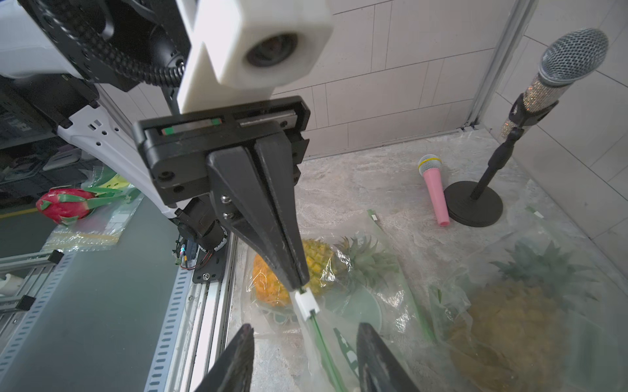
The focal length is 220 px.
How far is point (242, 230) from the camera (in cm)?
15.7
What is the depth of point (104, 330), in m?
0.482
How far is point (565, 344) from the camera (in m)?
0.268
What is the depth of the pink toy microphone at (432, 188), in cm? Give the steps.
Real size ≈ 16.4 cm
Edge pixels: (428, 154), (438, 223)
Size in the image = √((438 − 428)² + (223 − 154)²) = 70 px
Distance from the camera = focal length × real size / size in the image = 220 × 16.4 / 70 = 51.5 cm
